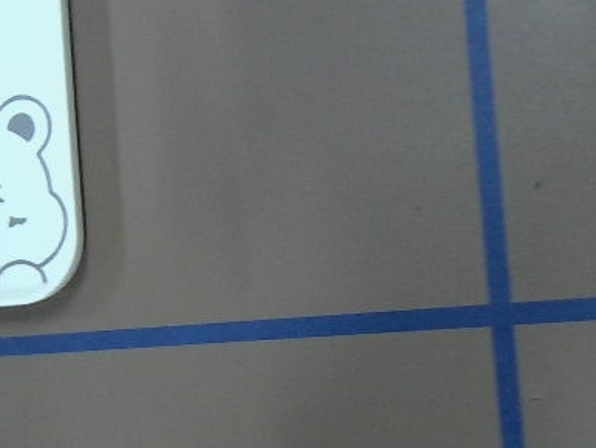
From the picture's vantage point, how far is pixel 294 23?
0.354 metres

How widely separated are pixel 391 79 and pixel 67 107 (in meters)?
0.170

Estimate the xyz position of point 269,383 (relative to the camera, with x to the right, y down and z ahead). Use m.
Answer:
(-0.014, 0.077, 0.341)

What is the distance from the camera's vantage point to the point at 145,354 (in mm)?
360

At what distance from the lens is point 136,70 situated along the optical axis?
0.376 metres

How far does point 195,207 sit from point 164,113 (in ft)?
0.168

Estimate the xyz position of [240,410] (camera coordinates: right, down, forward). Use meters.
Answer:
(-0.028, 0.091, 0.344)

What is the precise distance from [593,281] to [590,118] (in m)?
0.072

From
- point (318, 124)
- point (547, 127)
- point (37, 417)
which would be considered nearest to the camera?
point (547, 127)

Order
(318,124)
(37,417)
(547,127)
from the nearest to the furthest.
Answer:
1. (547,127)
2. (318,124)
3. (37,417)

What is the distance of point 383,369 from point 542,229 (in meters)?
0.096

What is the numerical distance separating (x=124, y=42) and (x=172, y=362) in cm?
16.6

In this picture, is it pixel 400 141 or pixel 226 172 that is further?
pixel 226 172

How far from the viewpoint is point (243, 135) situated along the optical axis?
0.357 metres

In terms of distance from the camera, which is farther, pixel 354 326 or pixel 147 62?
pixel 147 62

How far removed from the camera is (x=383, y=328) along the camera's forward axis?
12.94 inches

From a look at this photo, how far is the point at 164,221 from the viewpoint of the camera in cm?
36.4

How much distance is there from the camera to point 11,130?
39.1 centimetres

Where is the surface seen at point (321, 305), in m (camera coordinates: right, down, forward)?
(0.011, 0.039, 0.338)

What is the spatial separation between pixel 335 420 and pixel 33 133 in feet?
0.715

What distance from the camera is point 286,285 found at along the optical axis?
1.127 feet

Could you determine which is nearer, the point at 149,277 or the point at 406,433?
the point at 406,433

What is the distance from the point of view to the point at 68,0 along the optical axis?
391mm
